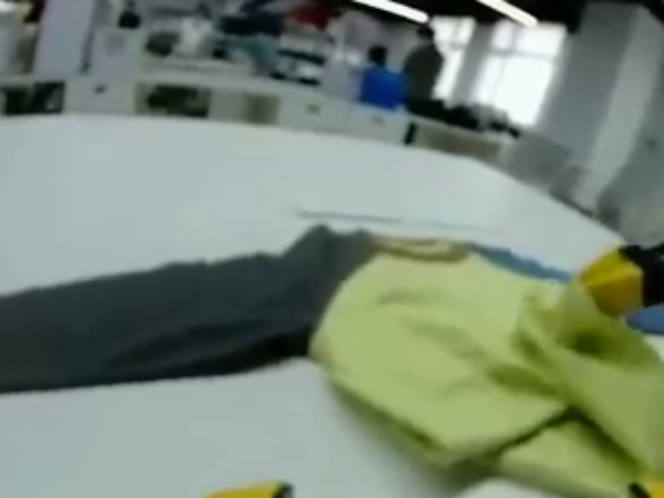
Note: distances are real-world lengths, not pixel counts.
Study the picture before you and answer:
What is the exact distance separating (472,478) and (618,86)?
4.515m

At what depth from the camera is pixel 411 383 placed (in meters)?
0.243

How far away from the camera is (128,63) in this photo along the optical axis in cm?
193.8

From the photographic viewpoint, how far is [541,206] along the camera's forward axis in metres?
0.886

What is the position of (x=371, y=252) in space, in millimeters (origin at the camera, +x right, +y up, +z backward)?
(38, -3, -429)

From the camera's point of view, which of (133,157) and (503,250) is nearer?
(503,250)

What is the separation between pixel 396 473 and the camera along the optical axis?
19.1cm

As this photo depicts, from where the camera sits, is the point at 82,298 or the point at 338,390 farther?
the point at 82,298

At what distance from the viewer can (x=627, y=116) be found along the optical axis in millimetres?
3599

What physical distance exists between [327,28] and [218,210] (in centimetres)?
611.5

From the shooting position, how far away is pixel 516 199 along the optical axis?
888 millimetres

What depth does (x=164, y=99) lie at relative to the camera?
444.9 cm

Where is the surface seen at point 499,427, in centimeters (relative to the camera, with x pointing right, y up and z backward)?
(8.4, -9.4, -20.6)

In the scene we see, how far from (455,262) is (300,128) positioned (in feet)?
6.857

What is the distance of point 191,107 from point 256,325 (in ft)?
15.953

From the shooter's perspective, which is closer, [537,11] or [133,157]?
[133,157]

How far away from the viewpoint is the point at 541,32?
473.4 centimetres

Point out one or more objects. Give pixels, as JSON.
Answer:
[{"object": "white counter", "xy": [24, 459]}]
